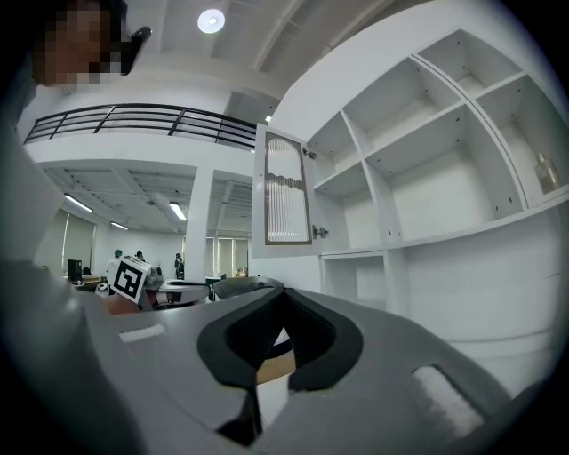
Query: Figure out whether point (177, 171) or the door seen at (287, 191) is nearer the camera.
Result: the door seen at (287, 191)
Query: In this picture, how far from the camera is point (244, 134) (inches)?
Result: roughly 80.3 inches
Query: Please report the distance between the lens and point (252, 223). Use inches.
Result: roughly 18.0 inches
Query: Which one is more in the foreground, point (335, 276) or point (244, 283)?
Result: point (335, 276)
